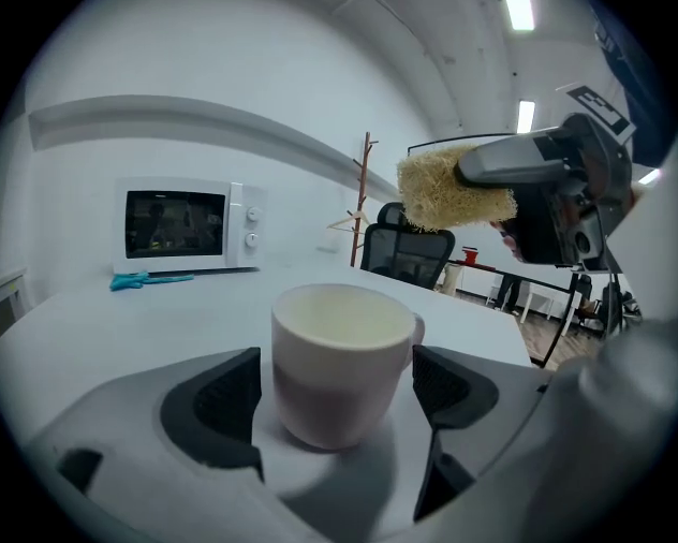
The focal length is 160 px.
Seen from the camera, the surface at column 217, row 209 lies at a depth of 35.1 centimeters.
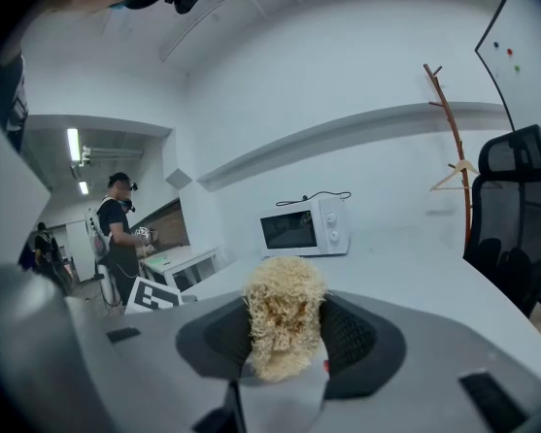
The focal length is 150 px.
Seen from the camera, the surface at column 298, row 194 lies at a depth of 110.0 centimeters.
